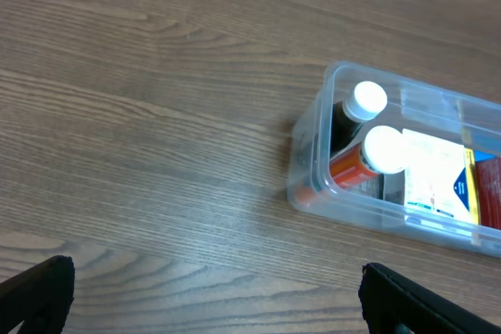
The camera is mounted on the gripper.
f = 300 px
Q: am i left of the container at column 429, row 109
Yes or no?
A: yes
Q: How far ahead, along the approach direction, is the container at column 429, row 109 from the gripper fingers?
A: approximately 23.5 cm
